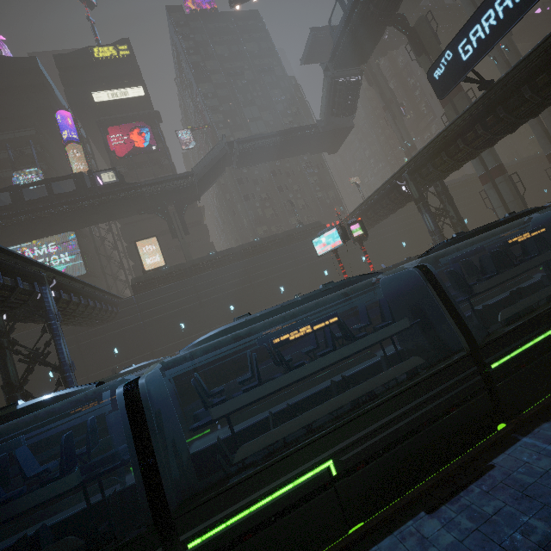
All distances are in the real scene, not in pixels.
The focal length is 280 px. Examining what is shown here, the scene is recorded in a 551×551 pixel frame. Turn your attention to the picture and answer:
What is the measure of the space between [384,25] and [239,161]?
21.4 m

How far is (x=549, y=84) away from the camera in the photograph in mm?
13680

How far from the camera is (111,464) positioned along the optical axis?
5.92m

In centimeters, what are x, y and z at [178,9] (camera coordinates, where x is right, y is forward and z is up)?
(-1728, 4916, 4739)

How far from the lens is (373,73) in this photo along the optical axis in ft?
154

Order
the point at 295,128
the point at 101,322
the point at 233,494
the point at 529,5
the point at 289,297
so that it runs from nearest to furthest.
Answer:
the point at 233,494, the point at 529,5, the point at 101,322, the point at 289,297, the point at 295,128

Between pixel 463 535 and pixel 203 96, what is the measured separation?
56428mm

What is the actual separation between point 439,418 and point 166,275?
28625mm

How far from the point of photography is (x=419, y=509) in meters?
5.97

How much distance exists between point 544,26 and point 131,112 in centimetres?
8132

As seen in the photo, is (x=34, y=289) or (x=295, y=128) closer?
(x=34, y=289)

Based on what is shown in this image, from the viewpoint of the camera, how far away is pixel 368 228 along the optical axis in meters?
32.7

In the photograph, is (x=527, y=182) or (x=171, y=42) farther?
(x=171, y=42)

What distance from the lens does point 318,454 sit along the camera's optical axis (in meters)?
6.11

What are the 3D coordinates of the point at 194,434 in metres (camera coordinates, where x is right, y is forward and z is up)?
(-3.40, 11.52, -6.64)

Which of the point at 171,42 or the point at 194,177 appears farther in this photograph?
the point at 171,42

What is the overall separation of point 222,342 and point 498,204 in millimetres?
30797

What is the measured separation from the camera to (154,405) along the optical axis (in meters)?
6.14

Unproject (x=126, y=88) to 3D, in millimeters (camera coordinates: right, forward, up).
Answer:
(-23803, 44156, 30012)

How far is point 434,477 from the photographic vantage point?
25.6 ft

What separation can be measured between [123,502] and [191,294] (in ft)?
77.3

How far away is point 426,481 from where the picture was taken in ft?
25.5

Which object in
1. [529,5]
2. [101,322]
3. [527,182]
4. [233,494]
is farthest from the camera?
[527,182]
